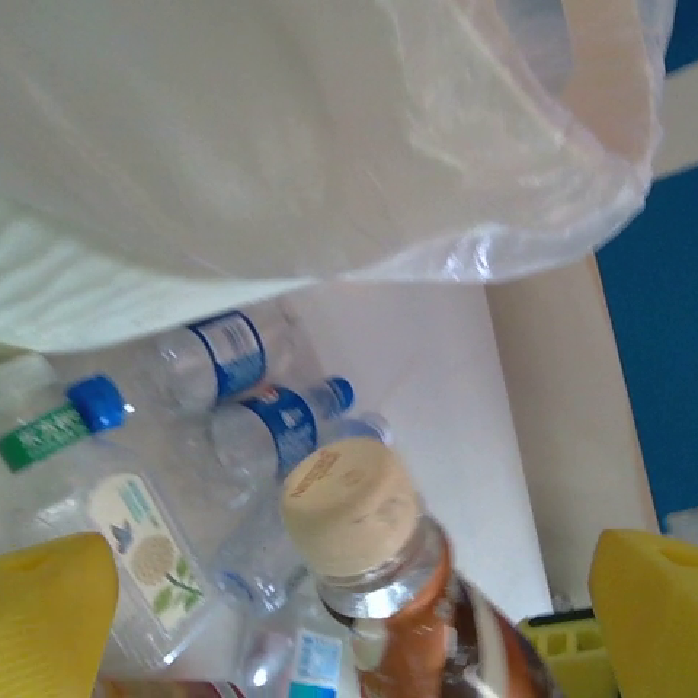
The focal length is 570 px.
Input: How wide must the gripper open to fit around the cap at (349, 500)?
[A] 6 cm [B] 3 cm [C] 20 cm [D] 11 cm
Output: [B] 3 cm
Input: Estimate the true distance between the green label at (55, 429) and the brown bottle at (431, 639).
[A] 7 cm [B] 12 cm [C] 21 cm
Output: [C] 21 cm
Input: Would a ruler show the green label at (55, 429) as wider than 4 cm?
[A] No [B] Yes
Output: [A] No
